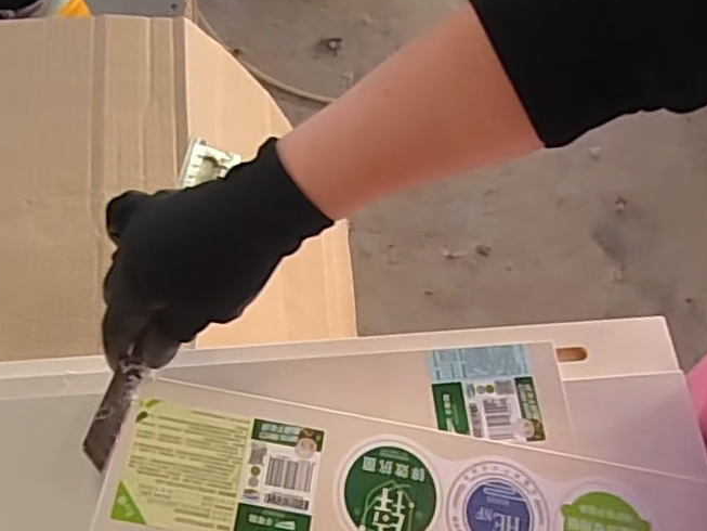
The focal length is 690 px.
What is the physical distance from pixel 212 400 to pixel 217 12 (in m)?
1.32

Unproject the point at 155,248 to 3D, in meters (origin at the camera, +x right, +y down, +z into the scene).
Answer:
(-0.106, -0.009, 0.364)

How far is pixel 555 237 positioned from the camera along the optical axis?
4.433 feet

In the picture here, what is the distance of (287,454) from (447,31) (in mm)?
234

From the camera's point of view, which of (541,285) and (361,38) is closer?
(541,285)

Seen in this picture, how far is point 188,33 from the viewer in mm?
584

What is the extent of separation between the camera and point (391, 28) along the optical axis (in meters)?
1.57

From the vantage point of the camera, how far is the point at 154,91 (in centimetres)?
55.2

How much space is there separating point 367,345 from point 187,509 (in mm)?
154

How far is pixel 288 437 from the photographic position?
1.267 feet

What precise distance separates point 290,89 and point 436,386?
3.735 feet

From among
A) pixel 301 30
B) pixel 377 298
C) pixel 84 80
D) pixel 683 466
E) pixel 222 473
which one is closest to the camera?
pixel 222 473

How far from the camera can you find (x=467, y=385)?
1.447ft

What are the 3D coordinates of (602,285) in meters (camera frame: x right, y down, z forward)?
(0.476, 0.038, 1.371)

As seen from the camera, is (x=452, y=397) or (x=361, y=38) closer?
(x=452, y=397)

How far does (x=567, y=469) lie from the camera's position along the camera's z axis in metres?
0.41

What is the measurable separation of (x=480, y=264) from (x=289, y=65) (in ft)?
1.96

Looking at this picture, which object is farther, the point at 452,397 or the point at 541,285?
the point at 541,285

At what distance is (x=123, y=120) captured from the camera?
53.3 centimetres

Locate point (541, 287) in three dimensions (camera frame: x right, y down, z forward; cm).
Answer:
(35.8, 4.2, 135.6)

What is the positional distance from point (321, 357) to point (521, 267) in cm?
97.1

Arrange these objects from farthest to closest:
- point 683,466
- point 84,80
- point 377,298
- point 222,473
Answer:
point 377,298 → point 84,80 → point 683,466 → point 222,473

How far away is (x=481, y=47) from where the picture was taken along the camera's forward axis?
1.020 ft
